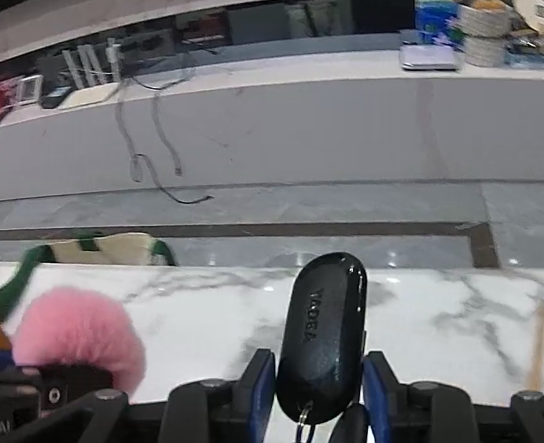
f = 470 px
Operator: Is it the case that the surface at [103, 158] is closer to the camera than the black key fob near [321, 329]? Answer yes or no.
Robot: no
Operator: Determine the distance from the surface at [158, 156] to the black key fob near [321, 329]. I need it in cm.
Robot: 135.0
Operator: In terms of distance from the camera, by what margin does the surface at [158, 156] exceed the surface at [402, 311] (cm)?
Robot: 105.2
Operator: Are the camera and the surface at [214, 270] separated by more than 100 cm? Answer yes or no.
Robot: no
Operator: I'm wondering how far the surface at [214, 270] is from the surface at [18, 228]. I need it in cm.
Robot: 132.8
Operator: So how far is the surface at [8, 315] from the surface at [103, 158] (cm)?
Robot: 109.3
Operator: closer one? the surface at [506, 215] / the surface at [8, 315]
Robot: surface at [8, 315]
